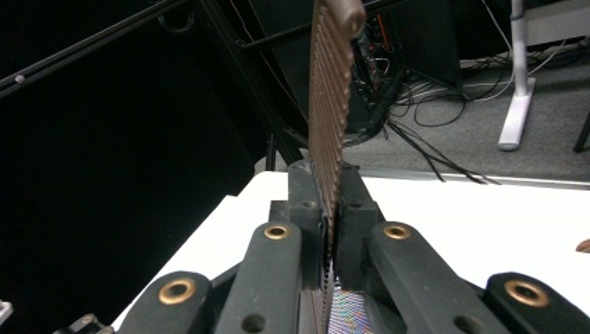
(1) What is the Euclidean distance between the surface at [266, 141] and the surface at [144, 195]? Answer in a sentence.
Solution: The distance separating the surface at [266, 141] and the surface at [144, 195] is roughly 25.8 inches.
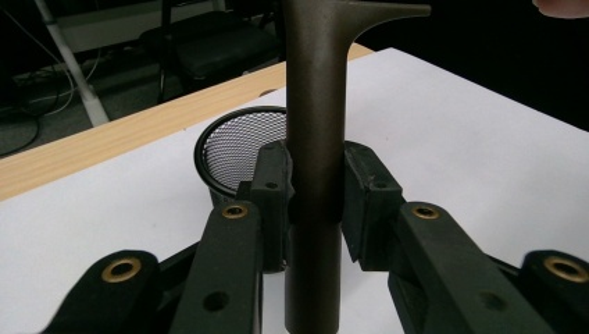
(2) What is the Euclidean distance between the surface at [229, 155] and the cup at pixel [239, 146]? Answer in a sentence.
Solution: The distance separating the surface at [229, 155] and the cup at pixel [239, 146] is roughly 0.4 inches.
